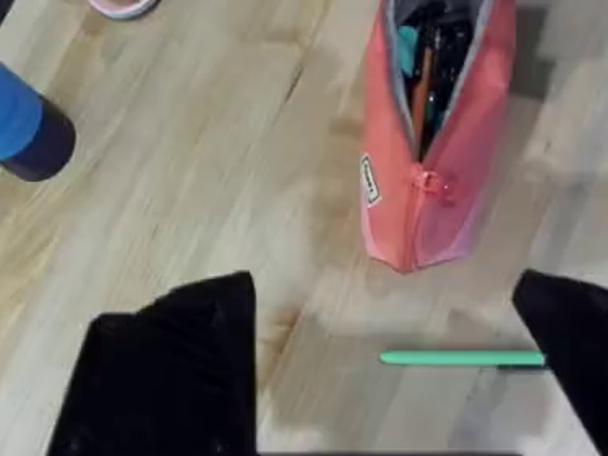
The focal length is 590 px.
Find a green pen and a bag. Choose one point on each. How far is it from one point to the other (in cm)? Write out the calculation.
Green pen: pixel (406, 359), depth ~ 44.2 cm
Bag: pixel (423, 190), depth ~ 37.8 cm
Offset in the image plane ~ 12.0 cm
Depth offset = 44.2 - 37.8 = 6.4 cm
Total distance = sqrt(offset in the image plane**2 + depth offset**2) = sqrt(12.0**2 + 6.4**2) = 13.6 cm
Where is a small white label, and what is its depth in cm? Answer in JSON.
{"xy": [373, 197], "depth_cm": 43.1}
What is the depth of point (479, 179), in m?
0.421
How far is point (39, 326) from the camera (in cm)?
52.1
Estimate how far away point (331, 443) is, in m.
0.446
